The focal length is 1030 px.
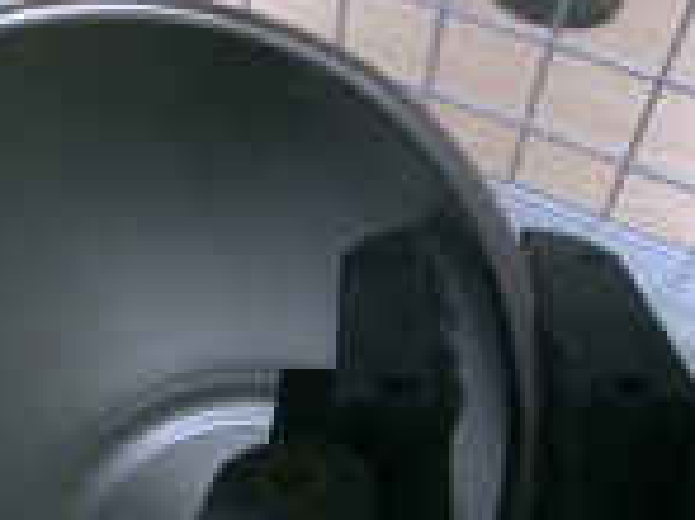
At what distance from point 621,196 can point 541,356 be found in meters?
0.191

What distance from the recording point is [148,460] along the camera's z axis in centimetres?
17.7

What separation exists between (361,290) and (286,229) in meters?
0.067

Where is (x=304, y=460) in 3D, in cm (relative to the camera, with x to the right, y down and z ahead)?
(-0.3, 1.4, 7.2)

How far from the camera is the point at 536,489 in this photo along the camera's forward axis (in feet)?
0.272

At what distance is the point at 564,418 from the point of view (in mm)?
82

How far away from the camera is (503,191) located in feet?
0.850

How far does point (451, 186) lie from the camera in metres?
0.105

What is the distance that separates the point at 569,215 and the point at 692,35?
0.348 feet

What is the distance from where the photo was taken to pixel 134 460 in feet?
0.580

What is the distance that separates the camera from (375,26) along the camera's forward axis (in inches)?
12.43

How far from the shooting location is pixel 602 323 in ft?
0.288

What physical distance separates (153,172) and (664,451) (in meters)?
0.103

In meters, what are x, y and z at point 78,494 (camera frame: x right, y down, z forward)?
(-0.045, 0.039, 0.174)

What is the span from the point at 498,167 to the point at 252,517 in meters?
0.216

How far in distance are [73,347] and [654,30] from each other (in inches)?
9.11

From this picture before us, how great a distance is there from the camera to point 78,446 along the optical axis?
6.89 inches

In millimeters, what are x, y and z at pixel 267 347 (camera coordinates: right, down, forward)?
(-13, 15, 175)
